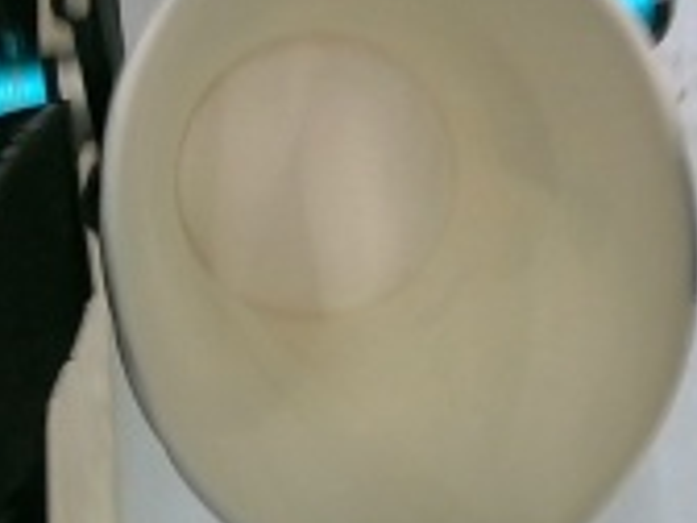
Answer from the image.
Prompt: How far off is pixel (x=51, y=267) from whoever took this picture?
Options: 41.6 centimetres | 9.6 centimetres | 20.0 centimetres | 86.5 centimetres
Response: 9.6 centimetres

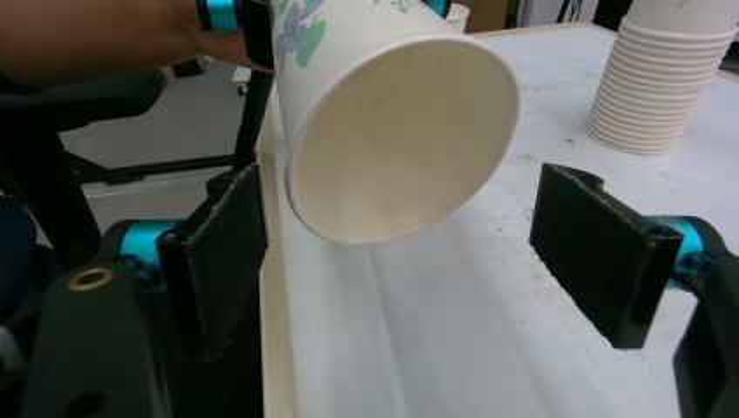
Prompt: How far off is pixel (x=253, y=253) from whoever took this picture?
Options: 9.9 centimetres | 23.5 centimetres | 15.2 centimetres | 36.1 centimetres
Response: 9.9 centimetres

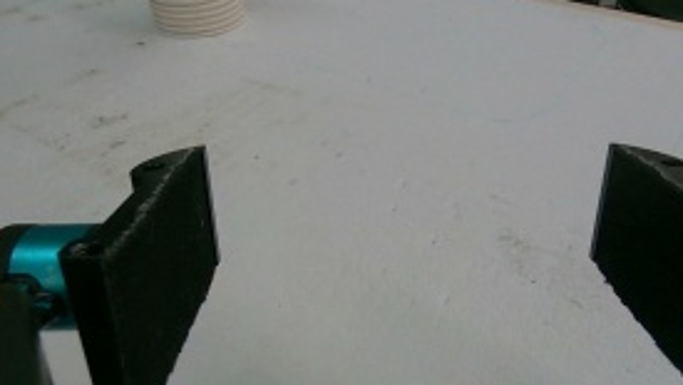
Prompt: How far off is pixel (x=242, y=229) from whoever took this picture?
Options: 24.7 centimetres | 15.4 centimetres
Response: 24.7 centimetres

